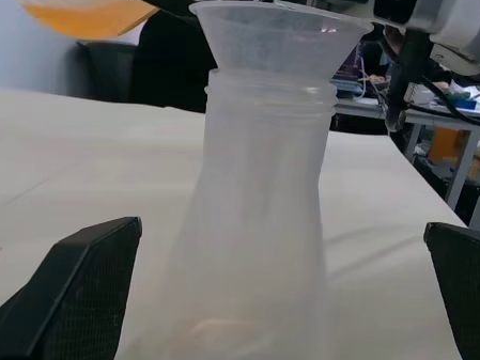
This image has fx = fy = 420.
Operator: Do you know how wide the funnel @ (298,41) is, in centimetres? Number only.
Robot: 2
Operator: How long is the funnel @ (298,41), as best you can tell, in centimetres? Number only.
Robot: 5
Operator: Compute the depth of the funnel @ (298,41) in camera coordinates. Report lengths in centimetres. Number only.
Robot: 12
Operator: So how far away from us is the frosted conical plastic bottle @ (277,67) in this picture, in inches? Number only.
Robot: 5
